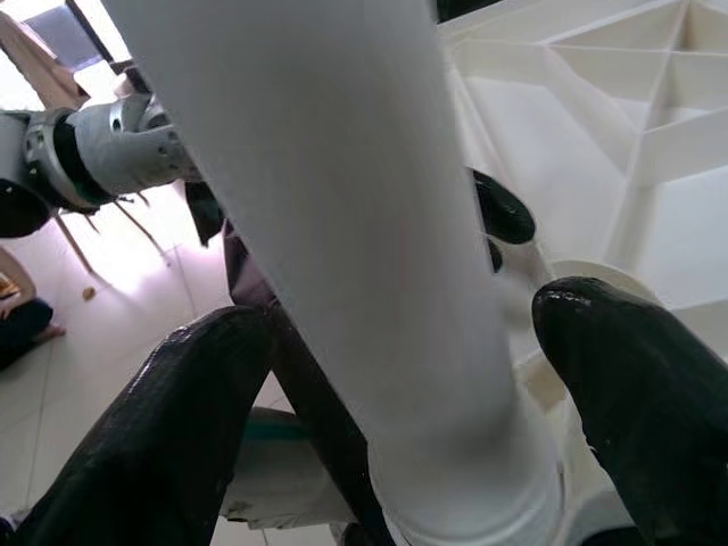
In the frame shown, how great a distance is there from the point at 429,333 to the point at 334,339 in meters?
0.017

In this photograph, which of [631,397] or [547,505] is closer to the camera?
[631,397]

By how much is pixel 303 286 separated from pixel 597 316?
5.1cm

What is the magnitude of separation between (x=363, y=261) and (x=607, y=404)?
0.046 m

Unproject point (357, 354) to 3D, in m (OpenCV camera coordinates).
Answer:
(-0.001, 0.015, 0.082)

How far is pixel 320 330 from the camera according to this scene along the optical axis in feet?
0.275

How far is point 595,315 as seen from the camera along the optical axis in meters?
0.080

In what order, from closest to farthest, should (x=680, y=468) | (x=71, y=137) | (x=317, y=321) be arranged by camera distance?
(x=680, y=468) < (x=317, y=321) < (x=71, y=137)

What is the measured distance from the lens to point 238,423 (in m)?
0.079

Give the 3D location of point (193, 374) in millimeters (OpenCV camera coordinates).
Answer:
(-26, 16, 71)

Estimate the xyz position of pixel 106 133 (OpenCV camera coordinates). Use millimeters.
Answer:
(-155, -80, 276)

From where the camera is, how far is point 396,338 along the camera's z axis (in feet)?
0.256

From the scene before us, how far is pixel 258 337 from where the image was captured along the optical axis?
88mm

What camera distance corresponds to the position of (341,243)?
0.218ft

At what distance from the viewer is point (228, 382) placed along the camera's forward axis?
0.078 m

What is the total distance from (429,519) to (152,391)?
7.2 cm

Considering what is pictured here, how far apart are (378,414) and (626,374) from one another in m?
0.045

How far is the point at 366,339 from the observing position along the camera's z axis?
3.12 inches

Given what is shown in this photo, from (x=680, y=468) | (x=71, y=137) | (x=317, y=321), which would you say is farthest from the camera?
(x=71, y=137)

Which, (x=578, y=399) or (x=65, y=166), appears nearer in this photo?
(x=578, y=399)

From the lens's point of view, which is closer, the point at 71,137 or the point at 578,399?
the point at 578,399

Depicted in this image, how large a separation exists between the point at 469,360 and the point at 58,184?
295mm

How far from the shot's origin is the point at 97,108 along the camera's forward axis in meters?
0.285
